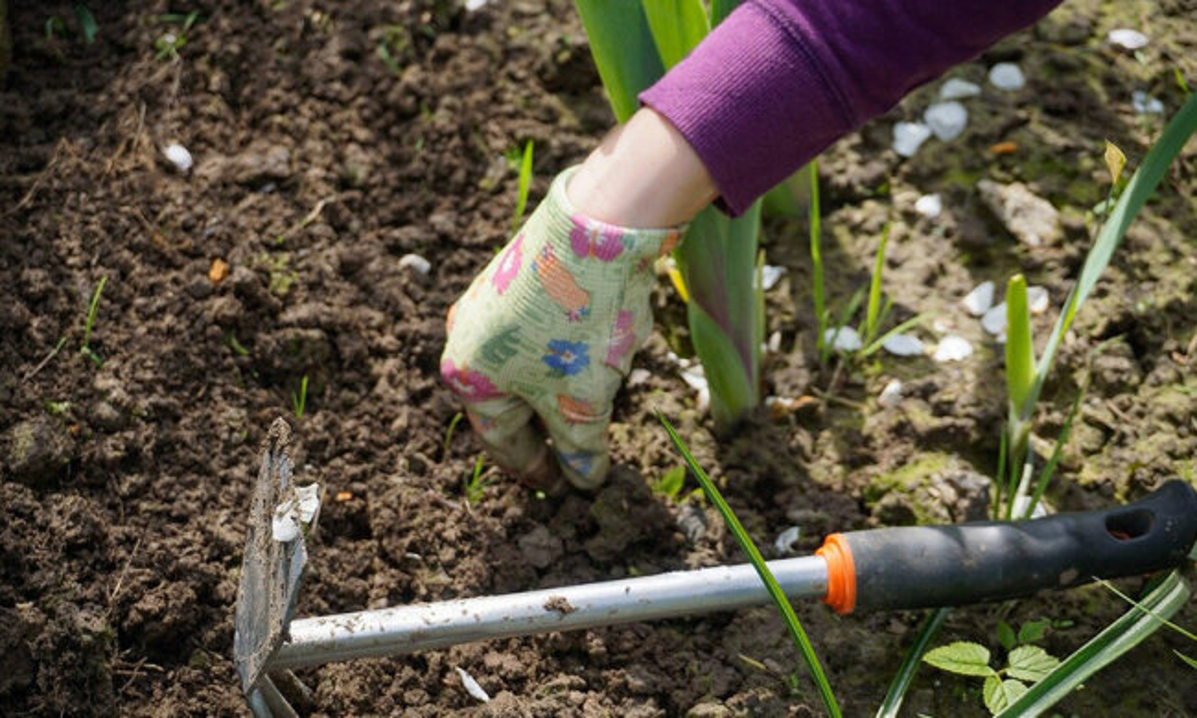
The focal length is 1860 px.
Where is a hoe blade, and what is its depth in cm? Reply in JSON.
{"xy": [267, 569], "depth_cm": 79.2}
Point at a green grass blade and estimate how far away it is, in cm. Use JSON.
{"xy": [816, 260], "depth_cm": 93.8}
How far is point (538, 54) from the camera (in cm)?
110.2
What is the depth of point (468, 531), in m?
0.919
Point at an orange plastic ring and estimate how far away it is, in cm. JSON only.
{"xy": [838, 575], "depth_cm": 83.3}
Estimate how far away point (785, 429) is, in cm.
97.3
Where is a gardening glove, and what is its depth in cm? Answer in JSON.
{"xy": [551, 337], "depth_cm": 87.1}
